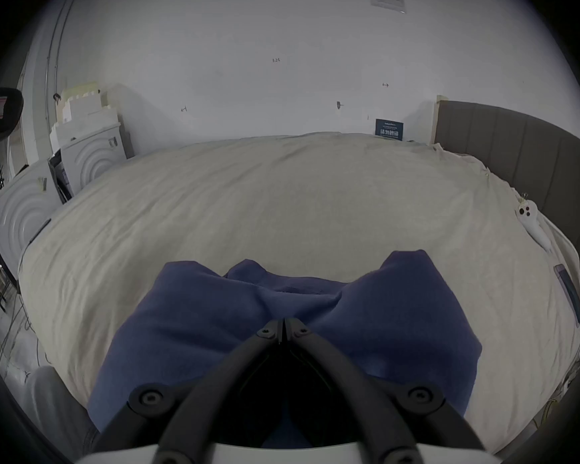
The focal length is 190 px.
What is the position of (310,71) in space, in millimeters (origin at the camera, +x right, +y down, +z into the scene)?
(115, -886, 802)

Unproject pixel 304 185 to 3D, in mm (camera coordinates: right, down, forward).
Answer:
(26, -82, 326)

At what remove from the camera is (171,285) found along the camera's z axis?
0.127 meters

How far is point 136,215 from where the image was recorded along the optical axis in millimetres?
278

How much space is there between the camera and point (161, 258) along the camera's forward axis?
19.2 cm

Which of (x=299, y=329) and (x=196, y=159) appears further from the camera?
(x=196, y=159)

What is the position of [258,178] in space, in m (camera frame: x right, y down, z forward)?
(-0.061, -0.105, 0.361)

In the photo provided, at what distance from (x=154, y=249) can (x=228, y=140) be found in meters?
0.952

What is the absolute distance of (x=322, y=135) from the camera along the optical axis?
0.876m

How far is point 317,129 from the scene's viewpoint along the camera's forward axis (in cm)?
100.0

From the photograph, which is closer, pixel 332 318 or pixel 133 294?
pixel 332 318

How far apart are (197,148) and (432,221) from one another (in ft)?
3.148

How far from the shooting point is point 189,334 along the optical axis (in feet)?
0.342

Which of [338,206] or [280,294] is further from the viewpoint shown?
[338,206]

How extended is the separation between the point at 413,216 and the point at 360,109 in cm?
96.0

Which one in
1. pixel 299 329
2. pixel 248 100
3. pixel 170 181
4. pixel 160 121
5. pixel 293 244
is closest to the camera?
pixel 299 329

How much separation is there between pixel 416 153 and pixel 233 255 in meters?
0.713

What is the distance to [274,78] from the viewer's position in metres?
0.844

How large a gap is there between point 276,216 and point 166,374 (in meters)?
0.213

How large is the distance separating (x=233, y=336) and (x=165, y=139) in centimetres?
153.3

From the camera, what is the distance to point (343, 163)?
0.425 m

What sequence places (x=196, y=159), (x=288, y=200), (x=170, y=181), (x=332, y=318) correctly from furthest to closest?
(x=196, y=159), (x=170, y=181), (x=288, y=200), (x=332, y=318)

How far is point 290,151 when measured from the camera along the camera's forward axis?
0.532 metres
